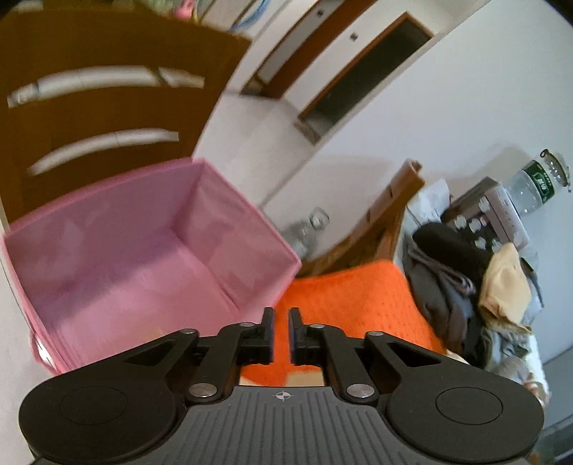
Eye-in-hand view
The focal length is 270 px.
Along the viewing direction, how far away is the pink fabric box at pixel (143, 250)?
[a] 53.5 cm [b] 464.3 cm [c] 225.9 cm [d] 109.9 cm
[a]
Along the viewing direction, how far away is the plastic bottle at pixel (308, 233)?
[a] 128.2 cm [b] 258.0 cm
[a]
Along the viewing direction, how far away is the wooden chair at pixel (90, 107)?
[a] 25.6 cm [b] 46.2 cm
[a]
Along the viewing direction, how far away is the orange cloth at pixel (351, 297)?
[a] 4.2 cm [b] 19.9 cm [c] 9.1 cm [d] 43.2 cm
[d]
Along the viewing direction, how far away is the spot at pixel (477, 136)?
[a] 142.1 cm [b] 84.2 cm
[b]
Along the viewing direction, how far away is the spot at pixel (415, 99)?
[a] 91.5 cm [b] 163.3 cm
[a]
